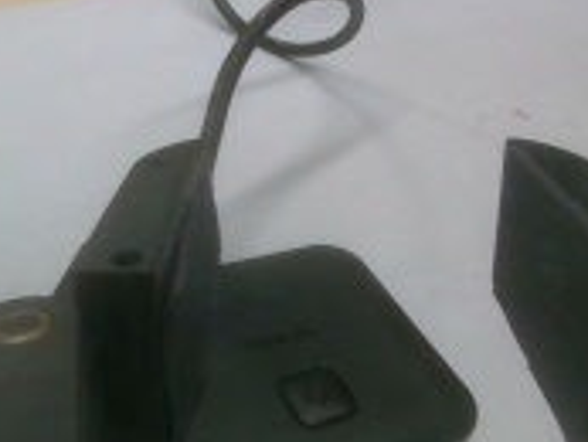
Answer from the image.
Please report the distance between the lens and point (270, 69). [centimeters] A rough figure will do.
38 centimeters
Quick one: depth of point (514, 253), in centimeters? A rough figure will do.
10 centimeters
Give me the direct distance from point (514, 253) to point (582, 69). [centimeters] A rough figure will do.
36 centimeters
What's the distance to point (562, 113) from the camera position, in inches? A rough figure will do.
15 inches
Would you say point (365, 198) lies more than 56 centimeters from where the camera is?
No
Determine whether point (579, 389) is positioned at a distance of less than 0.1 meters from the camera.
Yes
